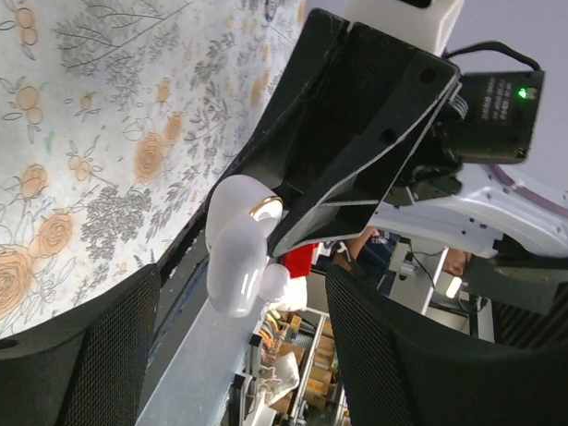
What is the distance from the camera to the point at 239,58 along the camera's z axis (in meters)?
0.452

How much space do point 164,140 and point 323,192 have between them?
194 mm

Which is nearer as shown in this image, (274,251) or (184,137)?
(274,251)

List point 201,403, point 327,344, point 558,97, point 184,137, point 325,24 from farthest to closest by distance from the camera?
1. point 327,344
2. point 558,97
3. point 201,403
4. point 184,137
5. point 325,24

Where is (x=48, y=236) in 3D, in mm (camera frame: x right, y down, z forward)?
(-141, 14, 226)

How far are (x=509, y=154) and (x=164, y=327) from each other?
0.357 m

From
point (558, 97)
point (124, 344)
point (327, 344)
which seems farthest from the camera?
point (327, 344)

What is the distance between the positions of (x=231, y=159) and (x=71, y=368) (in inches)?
17.57

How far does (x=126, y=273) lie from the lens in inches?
12.69

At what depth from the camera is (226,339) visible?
709mm

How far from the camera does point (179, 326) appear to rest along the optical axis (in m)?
0.467

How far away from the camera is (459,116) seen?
10.56 inches

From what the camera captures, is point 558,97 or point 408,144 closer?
point 408,144

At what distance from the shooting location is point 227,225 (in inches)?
6.13

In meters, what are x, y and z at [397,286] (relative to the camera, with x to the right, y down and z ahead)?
(0.345, 0.227, 1.248)

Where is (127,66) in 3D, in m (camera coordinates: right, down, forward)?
(-0.106, -0.099, 0.261)

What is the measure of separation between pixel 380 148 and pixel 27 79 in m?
0.177

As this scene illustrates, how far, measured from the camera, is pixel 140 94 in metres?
0.282

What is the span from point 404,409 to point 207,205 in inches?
14.70

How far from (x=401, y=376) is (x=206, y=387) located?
646 millimetres

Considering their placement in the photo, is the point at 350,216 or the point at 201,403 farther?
the point at 201,403

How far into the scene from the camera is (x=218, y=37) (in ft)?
1.262

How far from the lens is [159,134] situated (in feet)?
1.051
